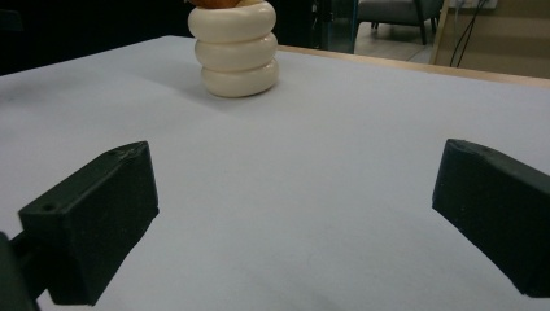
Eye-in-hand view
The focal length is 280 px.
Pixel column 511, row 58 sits 116.9 centimeters from the camera.
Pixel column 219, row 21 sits 29.5 centimeters from the camera.
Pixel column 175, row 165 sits 24.1 centimeters from the camera.
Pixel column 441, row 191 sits 8.9 centimeters from the camera.
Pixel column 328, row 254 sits 15.9 centimeters from the camera.
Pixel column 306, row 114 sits 30.2 centimeters from the camera.
